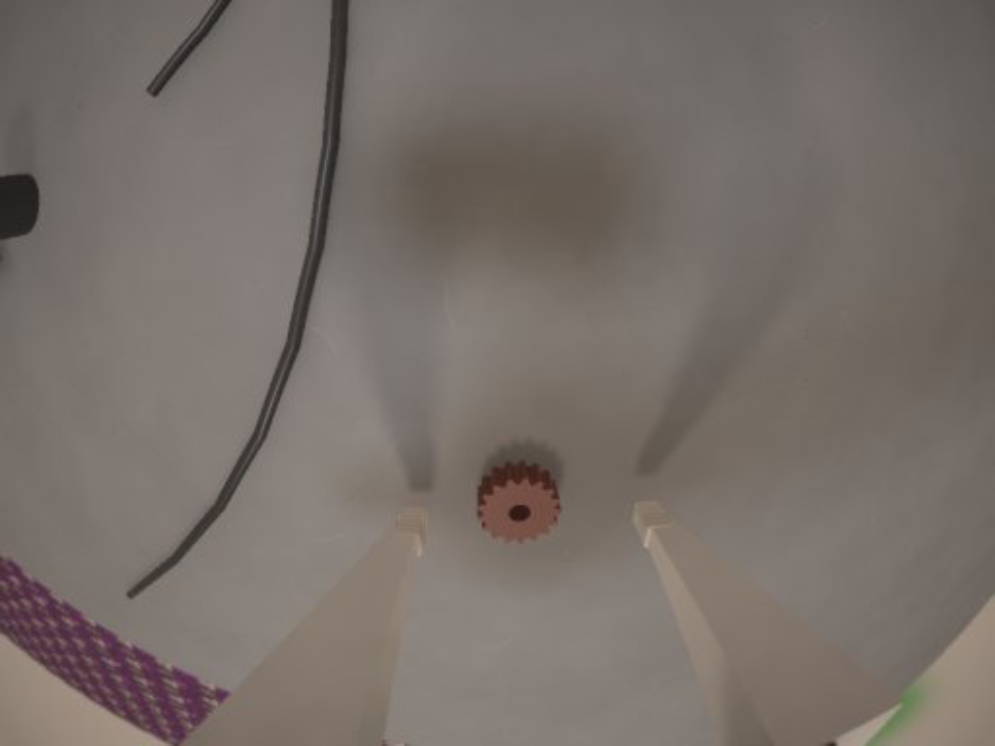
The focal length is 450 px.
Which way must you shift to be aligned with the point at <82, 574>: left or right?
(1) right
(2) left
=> 2
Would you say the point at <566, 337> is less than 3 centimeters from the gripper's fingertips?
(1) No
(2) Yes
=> 1
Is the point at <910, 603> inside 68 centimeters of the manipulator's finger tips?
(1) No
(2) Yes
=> 2
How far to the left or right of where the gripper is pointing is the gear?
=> 0.6 centimeters to the left
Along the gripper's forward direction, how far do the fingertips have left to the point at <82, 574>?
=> 0.7 centimeters
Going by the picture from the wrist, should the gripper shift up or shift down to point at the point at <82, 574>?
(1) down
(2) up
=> 1
